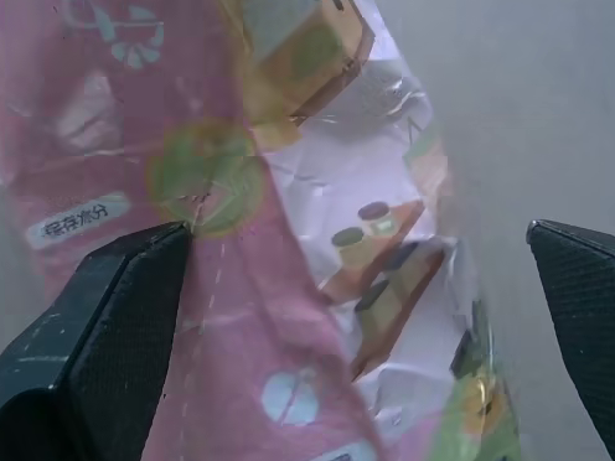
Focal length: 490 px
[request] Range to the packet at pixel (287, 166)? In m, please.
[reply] 0.10
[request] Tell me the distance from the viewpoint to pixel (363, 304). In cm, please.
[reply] 10
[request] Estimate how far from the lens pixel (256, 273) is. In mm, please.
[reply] 98
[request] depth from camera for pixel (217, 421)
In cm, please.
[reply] 10
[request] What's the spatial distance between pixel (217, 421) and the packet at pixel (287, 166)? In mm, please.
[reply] 53
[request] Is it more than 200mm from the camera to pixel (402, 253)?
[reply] no
